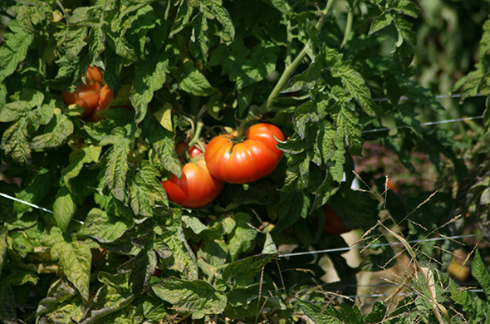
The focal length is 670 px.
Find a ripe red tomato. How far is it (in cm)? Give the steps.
Position in the image: (245, 154)
Endpoints: (208, 167), (284, 139)
Size in pixels = √((284 - 208)² + (167 - 139)²) = 81 px
True size ≈ 10.3 cm
Depth = focal length × true size / size in pixels = 670 × 10.3 / 81 = 85.2 cm
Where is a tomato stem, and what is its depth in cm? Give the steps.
Position in the image: (197, 137)
Endpoints: (197, 146), (199, 120)
Size in pixels = √((199 - 197)² + (146 - 120)²) = 26 px
True size ≈ 3.5 cm
Depth = focal length × true size / size in pixels = 670 × 3.5 / 26 = 90.2 cm
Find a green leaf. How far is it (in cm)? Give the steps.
Position in the image: (149, 81)
Endpoints: (136, 122), (169, 47)
Size in pixels = √((169 - 136)² + (122 - 47)²) = 82 px
True size ≈ 10.2 cm
Depth = focal length × true size / size in pixels = 670 × 10.2 / 82 = 83.3 cm
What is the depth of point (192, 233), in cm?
88.2
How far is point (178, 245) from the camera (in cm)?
84.8
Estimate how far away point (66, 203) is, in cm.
86.2
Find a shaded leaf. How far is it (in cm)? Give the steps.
Position in the image: (191, 297)
Endpoints: (152, 286), (225, 305)
Size in pixels = √((225 - 152)² + (305 - 286)²) = 75 px
True size ≈ 9.4 cm
Depth = focal length × true size / size in pixels = 670 × 9.4 / 75 = 84.0 cm
